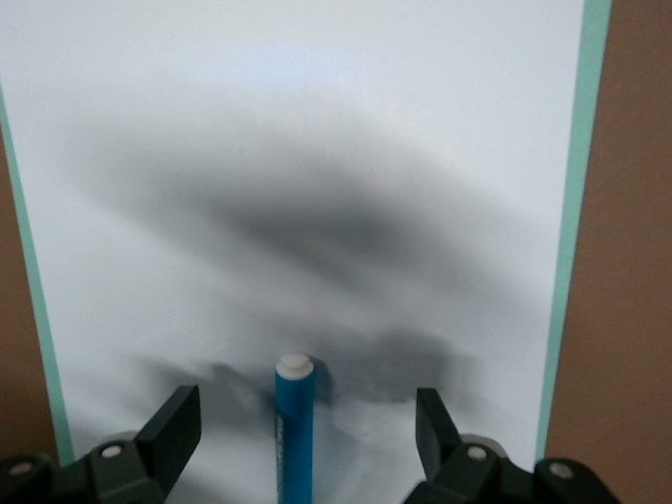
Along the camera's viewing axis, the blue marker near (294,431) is 166 millimetres out.
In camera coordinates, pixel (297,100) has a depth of 150 millimetres.
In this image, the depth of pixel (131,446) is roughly 111 millimetres.
